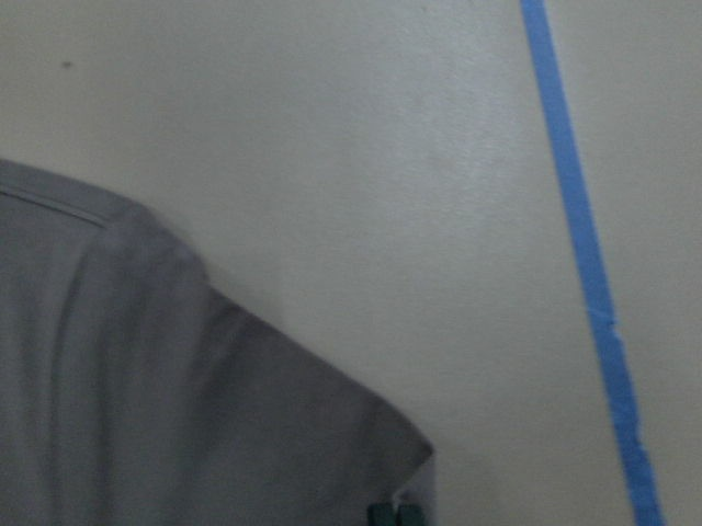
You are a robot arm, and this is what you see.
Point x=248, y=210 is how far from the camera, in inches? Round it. approximately 8 in
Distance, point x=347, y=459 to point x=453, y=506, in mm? approximately 40 mm
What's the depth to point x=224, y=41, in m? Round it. approximately 0.23 m
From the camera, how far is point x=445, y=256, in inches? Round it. approximately 8 in
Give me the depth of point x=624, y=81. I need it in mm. approximately 211 mm
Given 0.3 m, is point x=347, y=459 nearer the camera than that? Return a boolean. true
